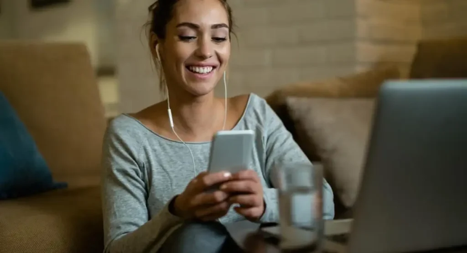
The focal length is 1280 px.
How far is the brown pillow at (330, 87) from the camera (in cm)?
293.9
